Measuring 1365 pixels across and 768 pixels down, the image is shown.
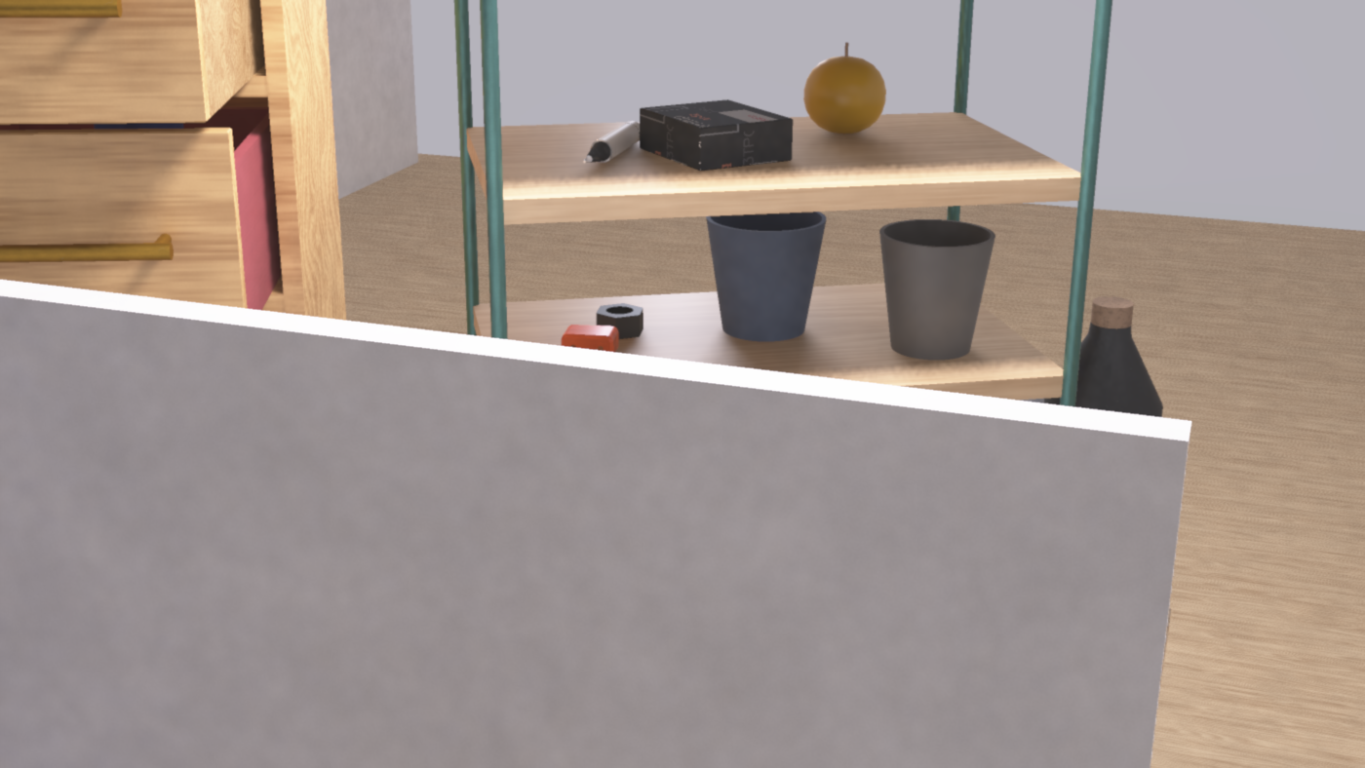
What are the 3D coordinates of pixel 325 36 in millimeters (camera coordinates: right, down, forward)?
(-288, -280, 1325)

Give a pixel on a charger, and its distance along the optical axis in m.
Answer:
(591, 337), 1.146 m

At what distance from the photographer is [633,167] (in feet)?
3.616

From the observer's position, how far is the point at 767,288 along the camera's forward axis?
3.852 feet

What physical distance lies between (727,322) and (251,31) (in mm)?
390

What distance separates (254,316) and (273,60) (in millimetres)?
495

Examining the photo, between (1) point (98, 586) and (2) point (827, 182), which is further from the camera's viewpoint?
(2) point (827, 182)

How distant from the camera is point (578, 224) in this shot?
17.366 feet

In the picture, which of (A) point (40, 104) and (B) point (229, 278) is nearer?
(A) point (40, 104)

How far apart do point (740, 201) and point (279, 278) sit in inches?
15.05

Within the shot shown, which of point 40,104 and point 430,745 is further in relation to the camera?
point 40,104

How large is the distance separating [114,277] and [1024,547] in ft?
2.246

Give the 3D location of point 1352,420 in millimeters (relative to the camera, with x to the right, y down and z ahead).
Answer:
(1492, 81, 3663)

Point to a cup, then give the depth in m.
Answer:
[765,272], 1.168 m

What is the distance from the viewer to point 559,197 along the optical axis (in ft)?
3.340

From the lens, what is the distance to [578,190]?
1.036m

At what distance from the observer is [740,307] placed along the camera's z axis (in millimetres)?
1187

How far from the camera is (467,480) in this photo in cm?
65.8

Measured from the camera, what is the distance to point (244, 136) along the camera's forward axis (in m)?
1.254
